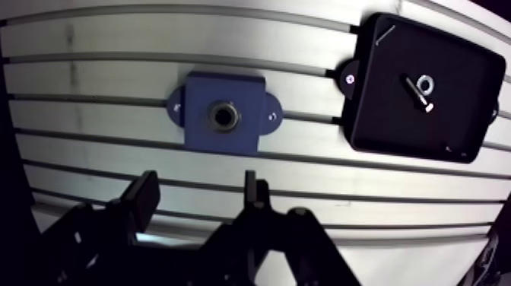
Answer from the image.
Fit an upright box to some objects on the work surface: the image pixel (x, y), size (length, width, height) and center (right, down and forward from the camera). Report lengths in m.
1. black plastic tray: [380, 115], [0.212, 0.150, 0.021], [0.203, -0.053, 0.283] m

